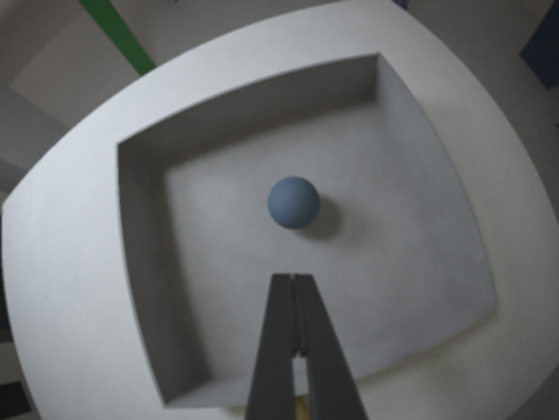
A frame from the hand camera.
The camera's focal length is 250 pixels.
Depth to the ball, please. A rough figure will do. 17 cm
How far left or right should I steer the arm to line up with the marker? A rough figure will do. 3 cm to the right
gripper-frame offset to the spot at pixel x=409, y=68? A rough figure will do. 17 cm to the right, 12 cm up, 24 cm forward
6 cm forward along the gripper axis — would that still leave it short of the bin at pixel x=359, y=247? yep
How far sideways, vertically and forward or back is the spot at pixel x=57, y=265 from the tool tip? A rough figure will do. 31 cm to the left, 12 cm down, 13 cm forward
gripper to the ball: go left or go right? right
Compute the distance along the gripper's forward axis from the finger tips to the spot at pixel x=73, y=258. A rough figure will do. 13 cm
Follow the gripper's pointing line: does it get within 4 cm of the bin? nope
